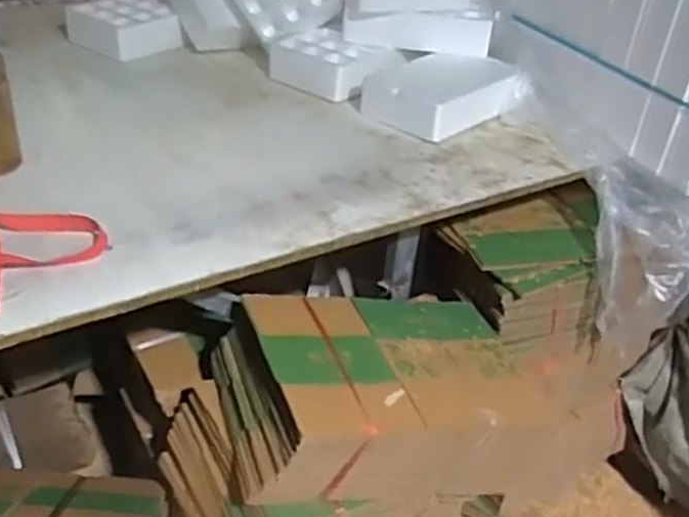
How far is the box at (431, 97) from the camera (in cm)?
147.5
